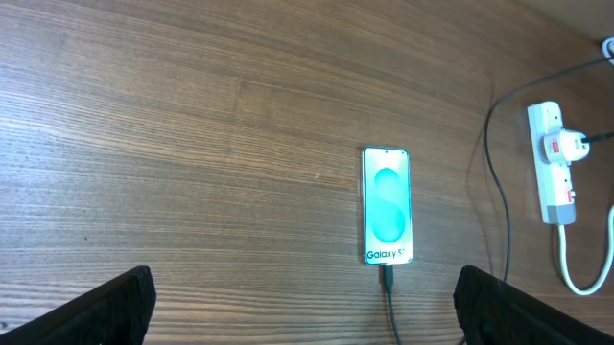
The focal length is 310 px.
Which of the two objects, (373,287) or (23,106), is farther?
(373,287)

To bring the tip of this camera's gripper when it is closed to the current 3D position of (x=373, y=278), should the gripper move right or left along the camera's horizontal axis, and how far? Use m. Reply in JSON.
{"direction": "right", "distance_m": 0.082}

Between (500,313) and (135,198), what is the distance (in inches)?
12.02

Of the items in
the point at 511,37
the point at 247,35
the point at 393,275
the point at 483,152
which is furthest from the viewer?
the point at 511,37

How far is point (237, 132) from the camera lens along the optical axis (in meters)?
0.340

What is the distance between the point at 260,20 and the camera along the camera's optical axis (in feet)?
1.202

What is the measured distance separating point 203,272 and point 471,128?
1.406 feet

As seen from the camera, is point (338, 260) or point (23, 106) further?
point (338, 260)

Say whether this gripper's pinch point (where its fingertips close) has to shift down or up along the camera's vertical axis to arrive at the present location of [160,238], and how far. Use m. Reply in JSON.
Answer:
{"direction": "down", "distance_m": 0.029}

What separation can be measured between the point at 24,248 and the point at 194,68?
22.3 cm

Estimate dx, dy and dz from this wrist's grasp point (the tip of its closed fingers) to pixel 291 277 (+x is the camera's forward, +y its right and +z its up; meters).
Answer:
(0.248, -0.017, -0.081)

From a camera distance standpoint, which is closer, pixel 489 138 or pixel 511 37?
pixel 489 138

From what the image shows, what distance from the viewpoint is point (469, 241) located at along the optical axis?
1.472 feet

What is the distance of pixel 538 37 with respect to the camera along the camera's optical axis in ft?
1.880

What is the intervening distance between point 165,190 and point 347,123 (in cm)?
22.5

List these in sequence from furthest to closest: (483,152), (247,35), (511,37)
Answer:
(511,37) > (483,152) > (247,35)

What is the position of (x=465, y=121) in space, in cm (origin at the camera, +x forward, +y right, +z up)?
(47.5, 24.3, 8.0)

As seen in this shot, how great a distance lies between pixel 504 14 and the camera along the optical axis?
0.542 m

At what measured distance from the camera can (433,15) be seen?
0.475 m

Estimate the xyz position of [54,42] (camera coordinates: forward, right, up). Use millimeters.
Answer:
(286, -235, 121)

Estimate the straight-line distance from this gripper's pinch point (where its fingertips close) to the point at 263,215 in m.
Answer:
0.249

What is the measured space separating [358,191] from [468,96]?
25.6cm

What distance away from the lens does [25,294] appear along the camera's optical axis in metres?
0.256

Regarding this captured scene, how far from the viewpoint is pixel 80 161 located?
11.08 inches

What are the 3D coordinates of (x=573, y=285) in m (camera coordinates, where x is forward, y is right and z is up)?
(0.520, 0.449, -0.189)

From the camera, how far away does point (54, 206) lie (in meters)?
0.270

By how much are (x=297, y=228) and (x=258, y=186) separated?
0.215ft
